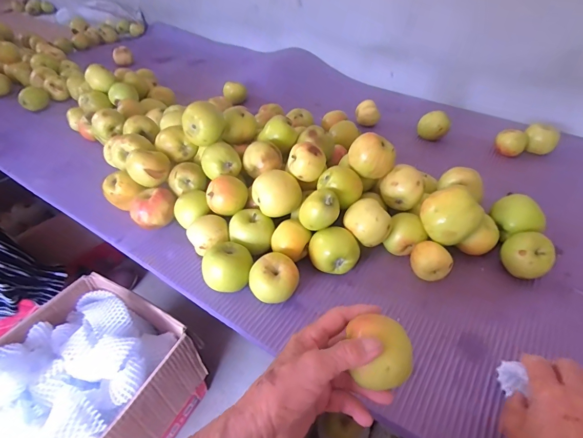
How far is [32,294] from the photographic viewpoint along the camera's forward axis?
0.760 meters

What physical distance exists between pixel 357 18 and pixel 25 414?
1055 millimetres

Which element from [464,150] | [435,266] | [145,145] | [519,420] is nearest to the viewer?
[519,420]

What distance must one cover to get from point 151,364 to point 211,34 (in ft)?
3.360

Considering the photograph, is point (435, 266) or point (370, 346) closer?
point (370, 346)

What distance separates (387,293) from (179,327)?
0.374 m

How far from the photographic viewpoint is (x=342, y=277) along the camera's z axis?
0.490m

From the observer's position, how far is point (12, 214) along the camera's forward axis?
92.2 cm

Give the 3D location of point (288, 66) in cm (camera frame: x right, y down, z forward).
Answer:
(-0.8, -45.1, 103.6)

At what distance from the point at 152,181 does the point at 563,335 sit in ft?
1.968

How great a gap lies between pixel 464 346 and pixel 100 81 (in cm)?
84.2

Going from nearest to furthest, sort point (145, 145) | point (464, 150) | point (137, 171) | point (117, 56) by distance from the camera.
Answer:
point (137, 171)
point (145, 145)
point (464, 150)
point (117, 56)

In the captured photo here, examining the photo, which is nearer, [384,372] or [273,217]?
[384,372]

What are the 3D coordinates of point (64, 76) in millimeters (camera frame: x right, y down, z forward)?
(-581, -365, 891)

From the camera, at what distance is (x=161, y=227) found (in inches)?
21.43

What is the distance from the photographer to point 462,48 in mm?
780

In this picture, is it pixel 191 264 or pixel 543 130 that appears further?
pixel 543 130

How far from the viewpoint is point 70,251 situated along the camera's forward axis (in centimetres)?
84.7

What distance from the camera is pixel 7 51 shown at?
0.921 metres

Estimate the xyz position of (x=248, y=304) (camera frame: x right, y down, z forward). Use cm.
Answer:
(-5.6, 11.2, 45.5)

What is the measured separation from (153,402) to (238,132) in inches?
18.16

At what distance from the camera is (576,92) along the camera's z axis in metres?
0.713

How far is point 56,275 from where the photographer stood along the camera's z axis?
0.788 metres
